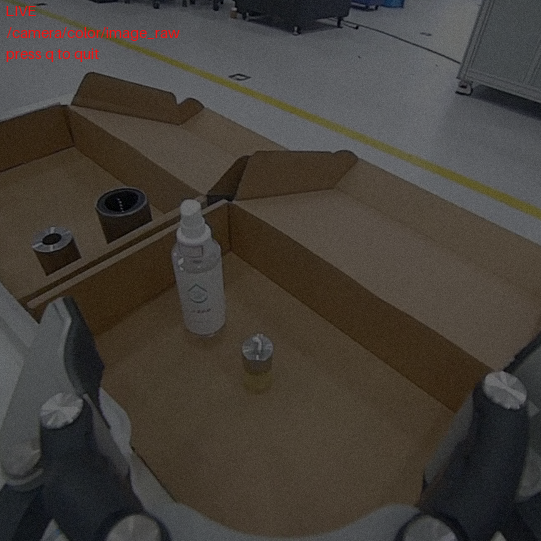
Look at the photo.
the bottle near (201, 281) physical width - 3.8 cm.
